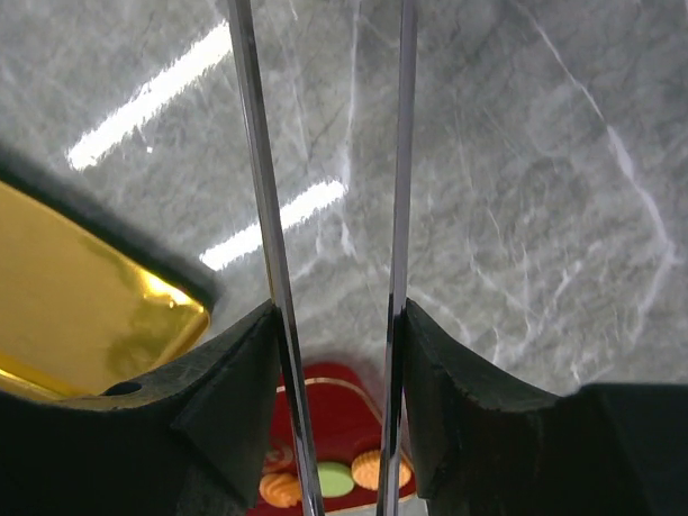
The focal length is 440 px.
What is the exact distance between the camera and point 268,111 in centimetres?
20.4

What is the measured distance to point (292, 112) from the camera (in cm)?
20.4

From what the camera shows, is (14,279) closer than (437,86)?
No

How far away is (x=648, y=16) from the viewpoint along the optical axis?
0.573 feet

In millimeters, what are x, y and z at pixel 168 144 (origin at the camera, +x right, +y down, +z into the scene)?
(-85, -55, 215)

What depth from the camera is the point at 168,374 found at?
0.085 m

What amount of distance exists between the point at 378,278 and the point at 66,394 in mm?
251

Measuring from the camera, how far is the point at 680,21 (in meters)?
0.176

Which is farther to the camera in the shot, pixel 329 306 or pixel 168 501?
pixel 329 306

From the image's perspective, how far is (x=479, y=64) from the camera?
0.188 meters

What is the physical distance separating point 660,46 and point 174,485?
232 mm

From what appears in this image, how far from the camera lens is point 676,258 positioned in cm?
24.3

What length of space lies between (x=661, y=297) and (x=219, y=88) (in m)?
0.273

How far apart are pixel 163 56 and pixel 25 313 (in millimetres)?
197

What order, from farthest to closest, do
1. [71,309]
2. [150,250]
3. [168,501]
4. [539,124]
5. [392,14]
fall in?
[71,309] → [150,250] → [539,124] → [392,14] → [168,501]

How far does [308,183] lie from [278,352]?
0.364 feet

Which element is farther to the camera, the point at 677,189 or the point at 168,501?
the point at 677,189

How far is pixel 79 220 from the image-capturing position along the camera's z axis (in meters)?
0.243

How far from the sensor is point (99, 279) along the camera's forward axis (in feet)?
0.870

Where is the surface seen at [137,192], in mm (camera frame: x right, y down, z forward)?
(-107, -34, 231)

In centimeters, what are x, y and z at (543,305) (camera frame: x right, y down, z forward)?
(12.2, 2.9, 26.6)

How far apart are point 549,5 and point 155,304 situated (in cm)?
25.8

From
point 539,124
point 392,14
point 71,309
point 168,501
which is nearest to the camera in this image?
point 168,501
